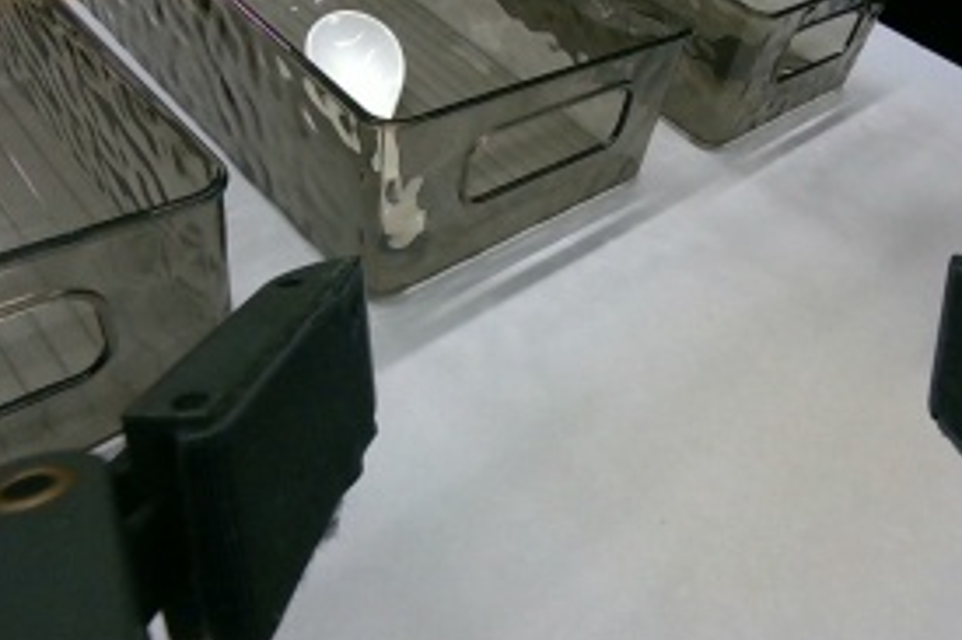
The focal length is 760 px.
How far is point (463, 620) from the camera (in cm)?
19.6
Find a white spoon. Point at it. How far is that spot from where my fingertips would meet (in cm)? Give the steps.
Where the fingertips would meet: at (659, 295), depth ≈ 11.4 cm
White spoon: at (355, 50), depth ≈ 34.4 cm
Forward = object depth − fingertip depth = 34.4 − 11.4 = 23.0 cm
Right of the fingertips ≈ -11.8 cm
Down from the fingertips ≈ -9.6 cm
Distance = √(forward² + right² + down²) = √(23.0² + (-11.8)² + (-9.6)²) = 27.6 cm
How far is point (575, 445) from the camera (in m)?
0.242
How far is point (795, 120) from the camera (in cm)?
43.4
